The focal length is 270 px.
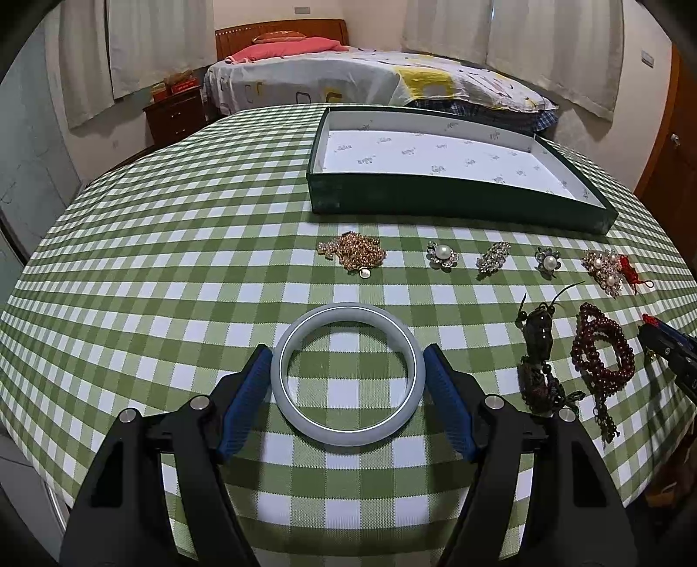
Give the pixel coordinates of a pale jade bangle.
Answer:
(348, 311)

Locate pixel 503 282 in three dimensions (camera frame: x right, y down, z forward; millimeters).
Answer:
(104, 0, 159)

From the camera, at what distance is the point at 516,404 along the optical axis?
10.8 cm

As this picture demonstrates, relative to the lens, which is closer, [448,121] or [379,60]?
[448,121]

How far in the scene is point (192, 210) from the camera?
0.213 m

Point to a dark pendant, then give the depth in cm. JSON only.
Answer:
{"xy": [538, 336], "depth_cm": 12.1}

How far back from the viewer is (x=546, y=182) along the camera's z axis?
0.859 feet

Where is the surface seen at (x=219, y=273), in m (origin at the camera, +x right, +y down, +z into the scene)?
(-0.085, -0.005, 0.163)

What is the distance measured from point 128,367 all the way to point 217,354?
66mm

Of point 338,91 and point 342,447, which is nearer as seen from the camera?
point 342,447

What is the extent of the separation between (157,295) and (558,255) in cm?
28.9

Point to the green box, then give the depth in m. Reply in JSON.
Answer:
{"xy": [435, 201], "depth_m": 0.188}

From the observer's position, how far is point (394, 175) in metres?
0.172

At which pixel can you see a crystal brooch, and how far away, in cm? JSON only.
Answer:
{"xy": [492, 257], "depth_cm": 16.3}

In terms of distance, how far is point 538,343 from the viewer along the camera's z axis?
11.9 cm

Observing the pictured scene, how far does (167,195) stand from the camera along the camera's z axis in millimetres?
236

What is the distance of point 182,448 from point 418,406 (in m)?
0.099

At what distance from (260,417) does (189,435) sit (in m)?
0.056

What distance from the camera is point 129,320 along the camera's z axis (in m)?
0.137

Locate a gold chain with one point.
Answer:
(355, 253)

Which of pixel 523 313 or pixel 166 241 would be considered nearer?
pixel 523 313

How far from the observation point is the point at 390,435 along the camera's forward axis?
0.340 ft
